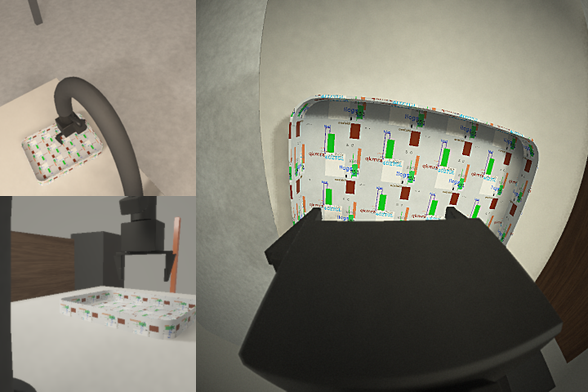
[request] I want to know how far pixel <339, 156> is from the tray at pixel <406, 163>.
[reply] 2.8 inches
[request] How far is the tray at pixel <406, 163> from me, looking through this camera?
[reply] 7.9 inches
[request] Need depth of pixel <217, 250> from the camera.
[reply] 50.4 inches
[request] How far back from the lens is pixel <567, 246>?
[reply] 15.3 inches
